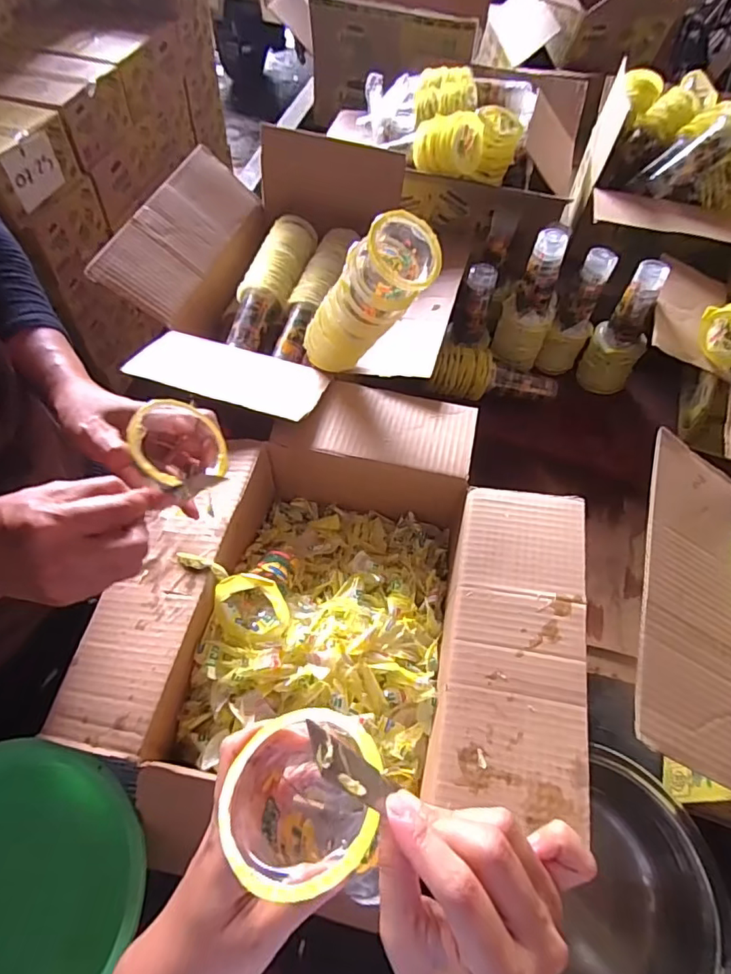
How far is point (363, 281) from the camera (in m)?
0.52
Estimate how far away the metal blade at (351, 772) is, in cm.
20.4
